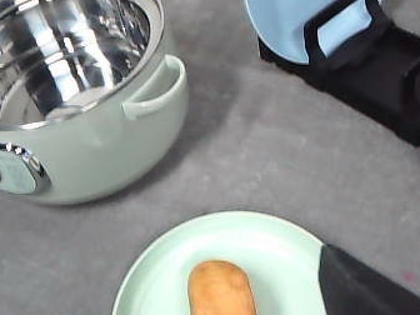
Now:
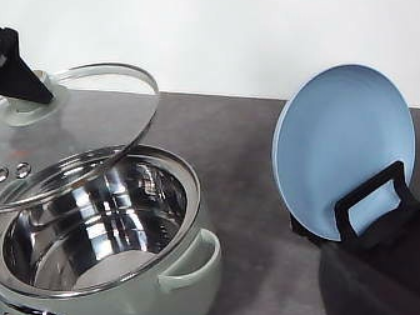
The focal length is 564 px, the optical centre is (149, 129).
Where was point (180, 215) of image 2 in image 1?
[144, 46]
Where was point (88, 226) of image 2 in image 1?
[50, 64]
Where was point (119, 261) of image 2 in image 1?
[84, 96]
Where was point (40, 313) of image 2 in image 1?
[4, 146]
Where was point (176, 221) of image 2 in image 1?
[140, 53]
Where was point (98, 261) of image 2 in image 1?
[63, 101]
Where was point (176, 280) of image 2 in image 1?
[142, 106]
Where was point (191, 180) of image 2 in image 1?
[154, 6]
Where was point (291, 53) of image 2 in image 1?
out of view
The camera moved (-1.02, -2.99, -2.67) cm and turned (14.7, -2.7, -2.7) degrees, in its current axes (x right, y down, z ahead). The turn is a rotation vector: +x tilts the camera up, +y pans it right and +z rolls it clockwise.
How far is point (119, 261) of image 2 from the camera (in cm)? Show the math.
Match in image 1: (84, 96)
Lens distortion: small
Corrected for the turn = (84, 96) rotated by (-14.7, 2.7, 2.7) degrees = (108, 240)
Parallax in y = 240 − 261 = -21 px
Pixels from centre = 240 − 129 = 111 px
Depth = (focal length × move down − pixels from centre × move ahead) ÷ parallax = (564 × (-2.99) − 111 × (-2.67)) ÷ (-21) = (-1686.36 − (-296.37)) ÷ (-21) = -1389.99 ÷ (-21) = 66.2 cm
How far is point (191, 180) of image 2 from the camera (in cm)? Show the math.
Match in image 1: (154, 6)
Lens distortion: small
Corrected for the turn = (154, 6) rotated by (-14.7, 2.7, 2.7) degrees = (183, 153)
Parallax in y = 153 − 180 = -27 px
Pixels from centre = 153 − 129 = 24 px
Depth = (focal length × move down − pixels from centre × move ahead) ÷ parallax = (564 × (-2.99) − 24 × (-2.67)) ÷ (-27) = (-1686.36 − (-64.08)) ÷ (-27) = -1622.28 ÷ (-27) = 60.1 cm
